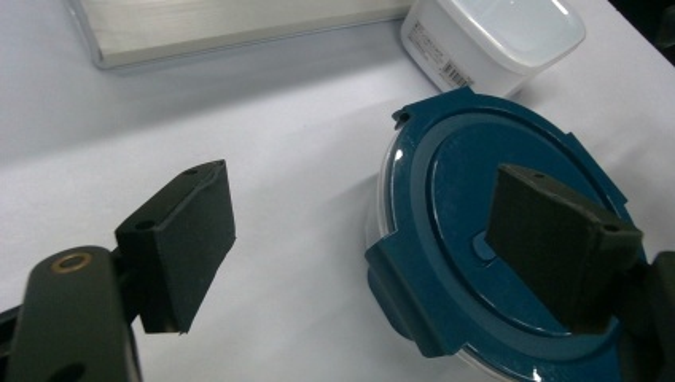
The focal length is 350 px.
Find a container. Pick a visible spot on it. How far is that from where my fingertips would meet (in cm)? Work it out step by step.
Where the fingertips would meet: at (352, 176), depth ≈ 10.8 cm
Container: at (481, 43), depth ≈ 23.5 cm
Ahead = object depth - fingertip depth = 23.5 - 10.8 = 12.7 cm
Right of the fingertips ≈ 9.4 cm
Down from the fingertips ≈ -9.6 cm
Straight-line distance = √(ahead² + right² + down²) = √(12.7² + 9.4² + (-9.6)²) = 18.5 cm
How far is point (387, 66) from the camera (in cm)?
28.5
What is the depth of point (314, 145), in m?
0.229
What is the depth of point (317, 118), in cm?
23.9
